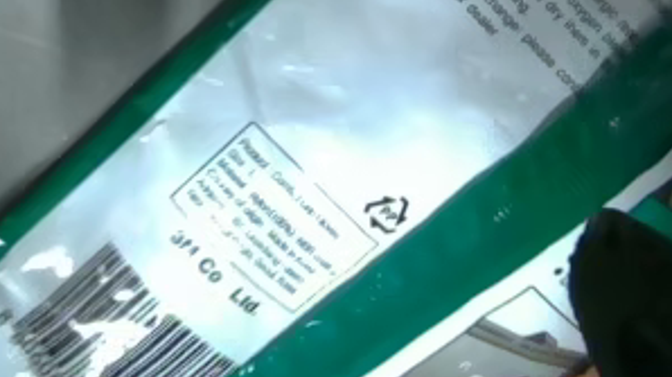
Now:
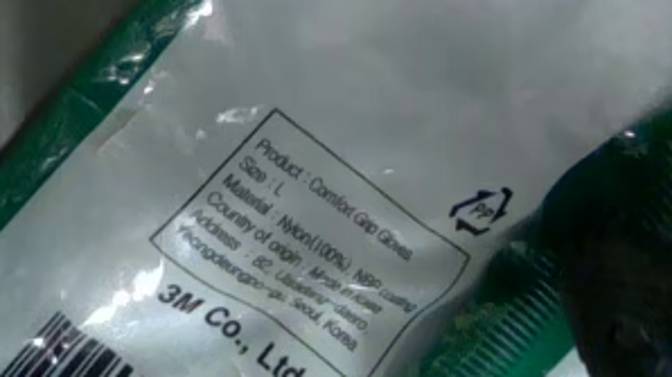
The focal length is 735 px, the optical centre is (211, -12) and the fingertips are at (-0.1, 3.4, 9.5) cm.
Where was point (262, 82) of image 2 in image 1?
[245, 106]
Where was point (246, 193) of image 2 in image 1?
[231, 172]
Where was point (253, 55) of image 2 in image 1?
[239, 90]
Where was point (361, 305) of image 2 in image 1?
[302, 267]
